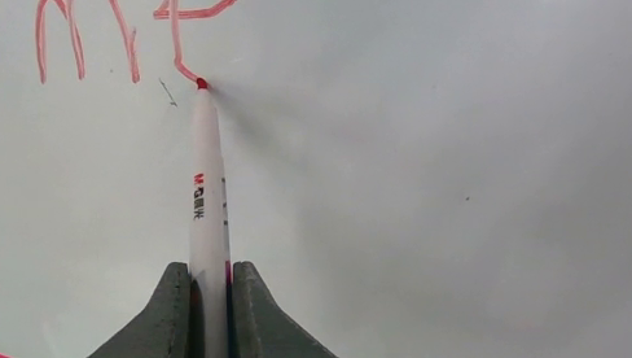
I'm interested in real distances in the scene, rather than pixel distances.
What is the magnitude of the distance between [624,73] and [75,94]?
0.553 ft

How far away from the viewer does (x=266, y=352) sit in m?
0.084

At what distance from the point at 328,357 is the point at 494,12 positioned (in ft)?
0.352

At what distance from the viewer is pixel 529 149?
176 millimetres

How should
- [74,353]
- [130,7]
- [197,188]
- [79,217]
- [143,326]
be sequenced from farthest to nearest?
[74,353], [79,217], [130,7], [197,188], [143,326]

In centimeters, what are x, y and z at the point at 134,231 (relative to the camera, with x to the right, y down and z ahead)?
(-7.9, 2.3, 23.2)

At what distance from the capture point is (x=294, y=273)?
0.227 metres

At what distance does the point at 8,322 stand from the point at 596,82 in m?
0.311

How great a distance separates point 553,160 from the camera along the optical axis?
6.97 inches

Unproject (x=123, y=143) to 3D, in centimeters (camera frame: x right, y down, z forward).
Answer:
(-7.3, -1.4, 20.4)

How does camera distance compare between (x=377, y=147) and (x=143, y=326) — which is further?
(x=377, y=147)

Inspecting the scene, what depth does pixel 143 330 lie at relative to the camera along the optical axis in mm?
91

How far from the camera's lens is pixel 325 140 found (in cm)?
18.7

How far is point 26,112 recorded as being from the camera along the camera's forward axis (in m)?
0.204

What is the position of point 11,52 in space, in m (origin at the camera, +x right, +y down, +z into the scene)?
(-0.109, -0.046, 0.188)

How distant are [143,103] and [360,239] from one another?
0.092 m

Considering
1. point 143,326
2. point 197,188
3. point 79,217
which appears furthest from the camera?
point 79,217

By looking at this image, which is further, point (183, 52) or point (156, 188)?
point (156, 188)

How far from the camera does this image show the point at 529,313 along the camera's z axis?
0.705 ft

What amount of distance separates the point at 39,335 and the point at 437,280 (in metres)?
0.233

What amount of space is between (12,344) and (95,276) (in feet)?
0.376

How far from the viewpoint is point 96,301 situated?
27.2 centimetres

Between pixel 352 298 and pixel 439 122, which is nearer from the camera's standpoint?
pixel 439 122
